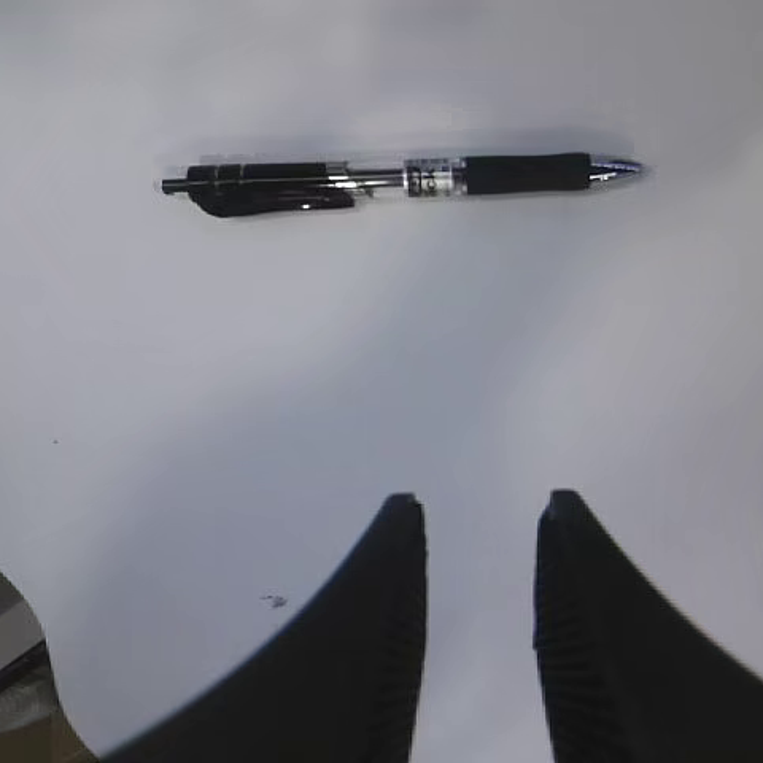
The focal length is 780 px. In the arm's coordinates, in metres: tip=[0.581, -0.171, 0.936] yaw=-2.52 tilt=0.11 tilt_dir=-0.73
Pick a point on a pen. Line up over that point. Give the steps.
Pen: pixel (224, 189)
Going straight down, the gripper lands at: (479, 294)
Gap right in the picture ≈ -0.077 m
Gap up in the picture ≈ 0.034 m
Picture right, in the arm's axes = (cos(yaw), sin(yaw)) = (cos(-2.52), sin(-2.52)) = (-0.813, -0.582)
Picture up, in the arm's axes = (-sin(yaw), cos(yaw)) = (0.582, -0.813)
Move = gap right · picture right + gap up · picture up = -0.077 · (-0.813, -0.582) + 0.034 · (0.582, -0.813) = (0.082, 0.017) m
Goal = tip + move = (0.581, -0.171) + (0.082, 0.017) = (0.663, -0.154) m
Length of the move = √(0.082² + 0.017²) = 0.084 m
Lined up before the move (within 0.02 m)? 0.084 ≥ 0.02, so no
